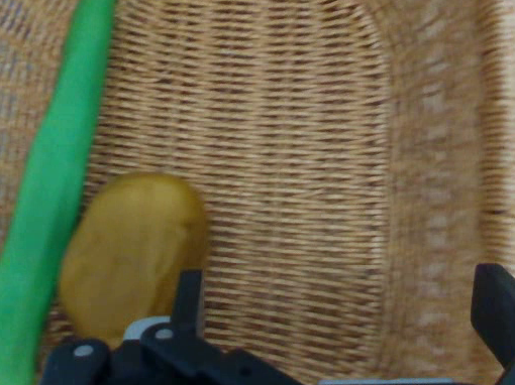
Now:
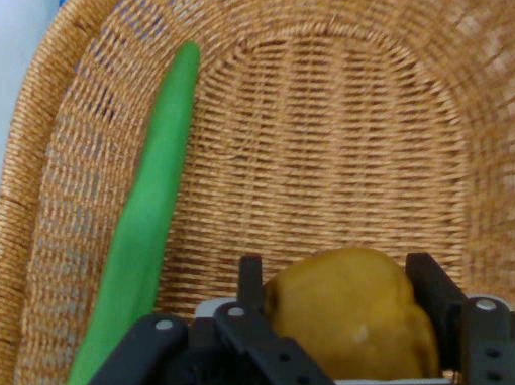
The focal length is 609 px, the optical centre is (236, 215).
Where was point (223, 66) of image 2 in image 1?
out of view
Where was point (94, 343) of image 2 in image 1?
[11, 263]
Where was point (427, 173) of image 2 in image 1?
[350, 97]
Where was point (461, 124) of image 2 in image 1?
[383, 48]
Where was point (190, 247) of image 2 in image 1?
[114, 171]
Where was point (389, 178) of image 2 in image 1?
[313, 102]
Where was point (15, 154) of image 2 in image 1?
out of view
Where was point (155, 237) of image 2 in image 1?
[75, 157]
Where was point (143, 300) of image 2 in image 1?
[64, 222]
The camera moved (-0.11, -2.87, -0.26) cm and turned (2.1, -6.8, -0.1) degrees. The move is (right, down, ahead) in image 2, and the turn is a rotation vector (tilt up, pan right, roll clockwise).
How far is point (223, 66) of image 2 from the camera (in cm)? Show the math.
Same point in image 1: out of view, so can't triangulate
Depth by eye ~ 34.6 cm
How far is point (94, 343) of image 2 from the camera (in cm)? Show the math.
Same point in image 1: (11, 263)
Lens distortion: small
Without the rotation = (11, 263) rotated by (-2.1, 6.8, 0.1) degrees = (89, 283)
Shift in y = 283 - 343 = -60 px
Pixels from centre = 283 - 215 = 68 px
Depth = (focal length * move down - pixels from centre * move ahead) / shift = (609 * (-2.87) - 68 * (-0.26)) / (-60) = (-1747.83 - (-17.68)) / (-60) = -1730.15 / (-60) = 28.8 cm
